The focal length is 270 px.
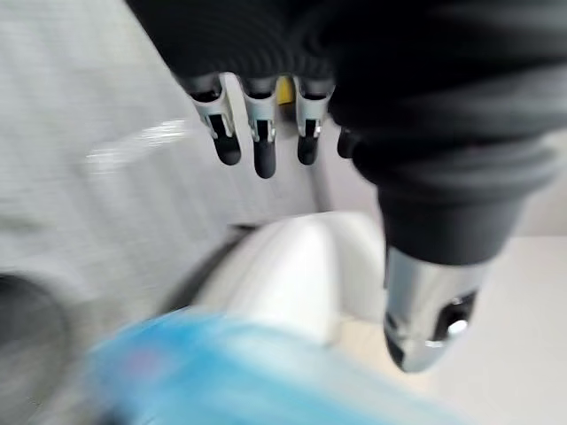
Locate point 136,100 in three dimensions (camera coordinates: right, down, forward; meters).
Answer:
(-0.427, -0.332, 0.740)

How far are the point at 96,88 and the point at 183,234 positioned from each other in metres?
0.447

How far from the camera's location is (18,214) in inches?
19.79

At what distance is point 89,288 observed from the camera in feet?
1.998

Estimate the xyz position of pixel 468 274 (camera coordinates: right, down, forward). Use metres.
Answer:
(0.035, 0.011, 0.053)

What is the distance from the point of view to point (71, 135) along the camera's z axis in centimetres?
59.2

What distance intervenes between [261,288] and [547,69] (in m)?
0.615

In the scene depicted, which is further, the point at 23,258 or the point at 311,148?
the point at 23,258

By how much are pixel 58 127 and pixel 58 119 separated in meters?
0.017

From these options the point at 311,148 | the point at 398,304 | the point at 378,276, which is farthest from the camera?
the point at 378,276

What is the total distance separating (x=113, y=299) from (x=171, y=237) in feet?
0.755

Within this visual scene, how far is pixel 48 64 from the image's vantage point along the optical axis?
554 mm

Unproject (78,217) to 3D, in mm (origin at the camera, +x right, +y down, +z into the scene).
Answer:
(-474, -8, 596)

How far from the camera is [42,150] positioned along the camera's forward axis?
541mm

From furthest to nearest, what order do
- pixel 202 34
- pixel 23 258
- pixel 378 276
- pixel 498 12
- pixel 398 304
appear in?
pixel 378 276, pixel 23 258, pixel 398 304, pixel 202 34, pixel 498 12

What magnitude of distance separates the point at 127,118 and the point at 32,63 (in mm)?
207

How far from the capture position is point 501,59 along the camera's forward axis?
0.035 meters

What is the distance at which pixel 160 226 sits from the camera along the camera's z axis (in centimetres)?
79.6

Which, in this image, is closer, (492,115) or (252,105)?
(492,115)

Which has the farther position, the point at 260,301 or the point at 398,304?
the point at 260,301

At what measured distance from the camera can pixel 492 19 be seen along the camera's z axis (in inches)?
1.29

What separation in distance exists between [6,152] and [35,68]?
188mm

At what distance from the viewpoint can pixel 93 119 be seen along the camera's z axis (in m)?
0.637
